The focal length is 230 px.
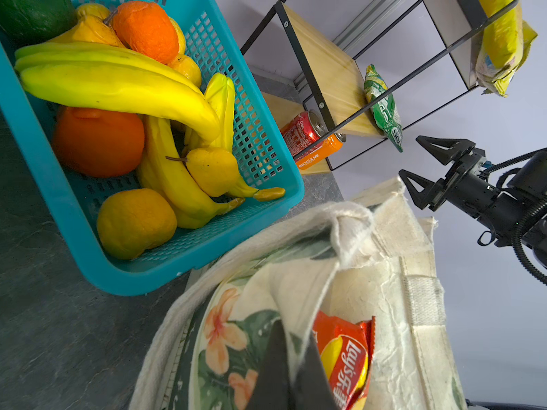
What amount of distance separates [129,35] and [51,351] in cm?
30.9

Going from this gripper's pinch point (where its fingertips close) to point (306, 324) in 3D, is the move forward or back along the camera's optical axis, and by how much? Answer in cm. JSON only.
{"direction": "back", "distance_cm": 2.2}

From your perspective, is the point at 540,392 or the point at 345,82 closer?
the point at 345,82

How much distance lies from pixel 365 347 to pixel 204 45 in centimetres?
41.7

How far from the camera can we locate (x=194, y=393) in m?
0.108

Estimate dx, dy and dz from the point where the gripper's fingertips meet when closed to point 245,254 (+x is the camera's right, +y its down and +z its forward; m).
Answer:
(-0.019, -0.024, 0.034)

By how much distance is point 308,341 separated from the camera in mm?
74

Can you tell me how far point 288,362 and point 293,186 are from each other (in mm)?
277

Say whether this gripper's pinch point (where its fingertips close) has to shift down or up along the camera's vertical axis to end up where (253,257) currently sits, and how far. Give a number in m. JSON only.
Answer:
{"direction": "up", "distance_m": 0.023}

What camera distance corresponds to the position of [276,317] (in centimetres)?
8.9

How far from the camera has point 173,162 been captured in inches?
10.05

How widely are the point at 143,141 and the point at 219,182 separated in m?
0.088

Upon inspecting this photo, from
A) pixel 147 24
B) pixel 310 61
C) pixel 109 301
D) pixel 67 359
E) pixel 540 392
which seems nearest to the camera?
pixel 67 359

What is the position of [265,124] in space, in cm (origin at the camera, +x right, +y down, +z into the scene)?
(-1.0, -11.2, 33.9)

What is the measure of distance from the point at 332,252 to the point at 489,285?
704 millimetres

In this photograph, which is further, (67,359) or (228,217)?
(228,217)

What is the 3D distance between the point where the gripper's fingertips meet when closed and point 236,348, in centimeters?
2.1

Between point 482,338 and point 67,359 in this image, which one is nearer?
point 67,359

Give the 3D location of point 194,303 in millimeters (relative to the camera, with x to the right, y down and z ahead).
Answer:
(-45, 53, 135)

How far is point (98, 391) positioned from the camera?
0.209m

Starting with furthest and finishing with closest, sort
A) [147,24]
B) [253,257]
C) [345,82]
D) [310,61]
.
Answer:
1. [345,82]
2. [310,61]
3. [147,24]
4. [253,257]

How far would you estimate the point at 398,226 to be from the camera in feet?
0.518

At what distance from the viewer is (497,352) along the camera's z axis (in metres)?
0.563

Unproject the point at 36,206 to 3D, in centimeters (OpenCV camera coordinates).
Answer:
(-21.7, 0.1, 22.3)

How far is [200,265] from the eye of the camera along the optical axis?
0.198m

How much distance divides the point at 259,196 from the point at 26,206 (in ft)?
0.747

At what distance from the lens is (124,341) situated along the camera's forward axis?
0.761ft
